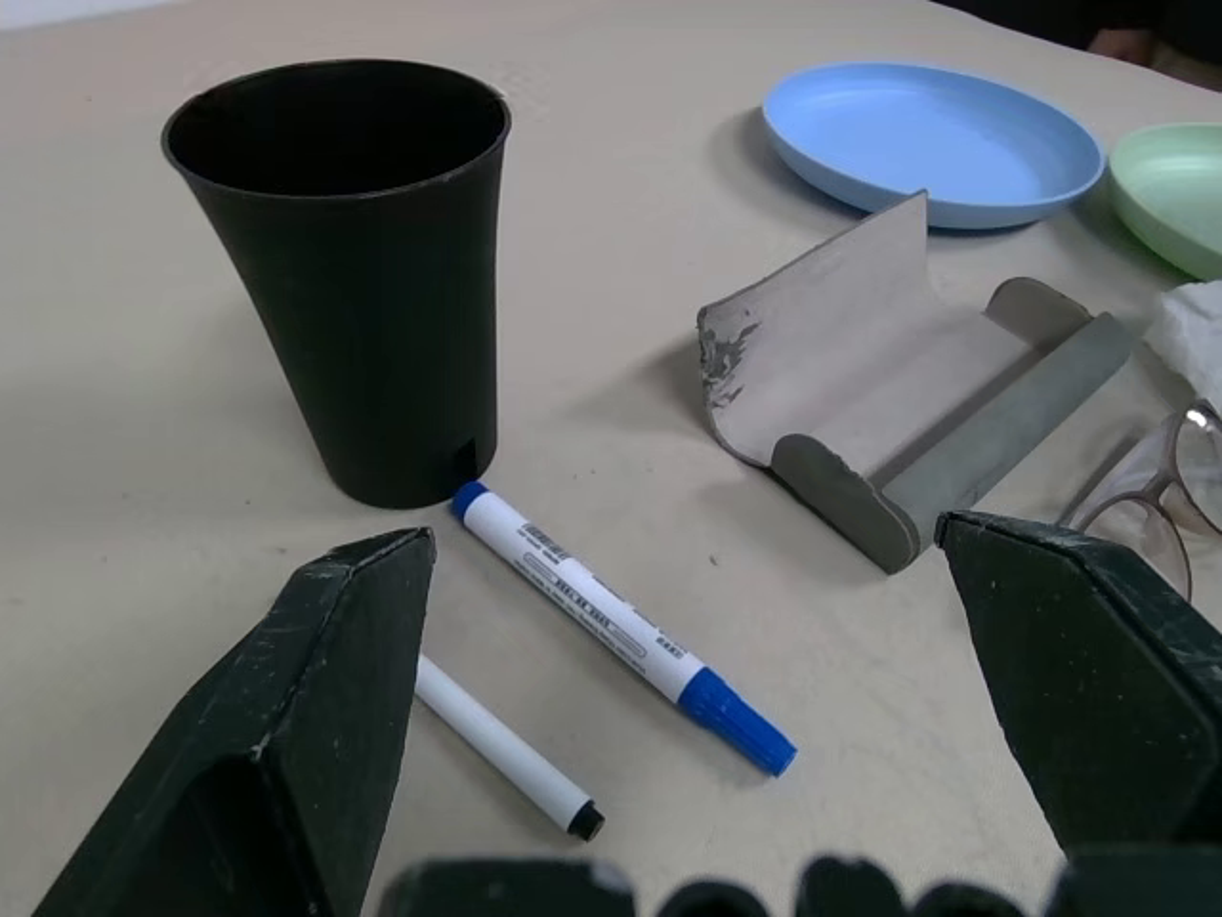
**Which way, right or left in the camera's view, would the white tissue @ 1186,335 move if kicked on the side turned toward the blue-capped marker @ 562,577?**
right

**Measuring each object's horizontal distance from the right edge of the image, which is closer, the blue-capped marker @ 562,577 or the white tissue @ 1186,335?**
the white tissue

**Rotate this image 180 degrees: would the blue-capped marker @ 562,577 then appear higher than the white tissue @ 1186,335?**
yes

